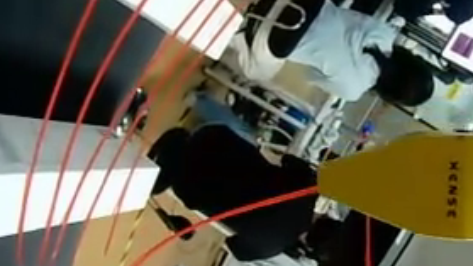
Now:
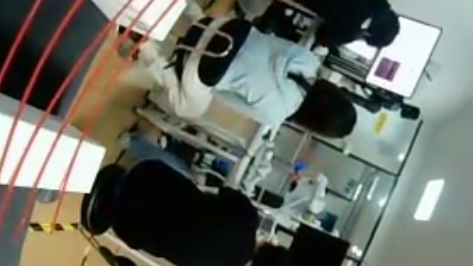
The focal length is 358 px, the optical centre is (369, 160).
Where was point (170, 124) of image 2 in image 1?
[238, 84]
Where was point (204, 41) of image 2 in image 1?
[275, 11]
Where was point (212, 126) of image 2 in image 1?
[281, 90]
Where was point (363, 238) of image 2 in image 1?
hidden
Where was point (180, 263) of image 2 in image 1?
[236, 228]
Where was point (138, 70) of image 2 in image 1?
hidden
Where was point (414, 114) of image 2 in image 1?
out of view
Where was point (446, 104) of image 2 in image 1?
out of view
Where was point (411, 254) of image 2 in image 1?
hidden
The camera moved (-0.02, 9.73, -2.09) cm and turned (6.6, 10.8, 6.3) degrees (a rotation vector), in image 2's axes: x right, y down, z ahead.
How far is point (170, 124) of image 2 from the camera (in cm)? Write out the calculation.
Same point in image 1: (238, 84)
Lens distortion: too large to triangulate
Estimated depth ~ 213.8 cm
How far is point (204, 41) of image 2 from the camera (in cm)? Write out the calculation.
Same point in image 1: (275, 11)
Lens distortion: too large to triangulate
Estimated depth ~ 129.5 cm
